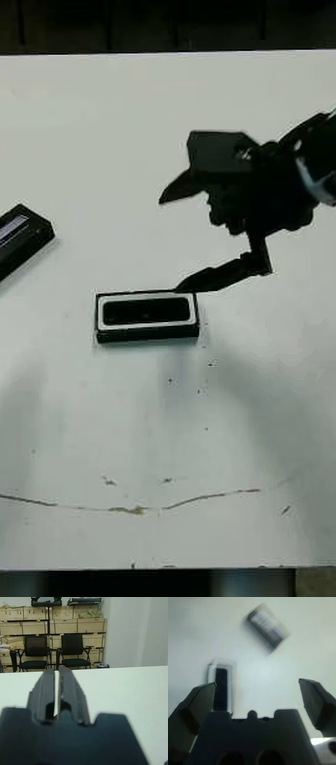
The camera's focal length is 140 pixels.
Q: How far away does the spot at (80, 633) sit from the point where this was shot? A rough figure will do. Say it as you would aloud.
A: two hundred ninety-eight centimetres
Q: How far away does the spot at (160, 739) sit from the point where this was shot? A rough figure will do. Say it as you would aloud.
A: twenty-seven centimetres
Q: How far away does the spot at (135, 700) sit from the point where this was shot? A rough figure will do. Say it as you would aloud.
A: forty-one centimetres
Q: How far away does the spot at (13, 599) sit from the point where this was shot? A rough figure will do. Say it as you would aloud.
A: two hundred ninety-five centimetres
Q: How far away does the spot at (120, 688) sit from the point where this was shot? A rough figure will do. Say it as you would aloud.
A: fifty centimetres
Q: How far away does the spot at (112, 612) sit from the point where this was shot? A rough figure will do. Say it as you would aloud.
A: two hundred eighty-two centimetres
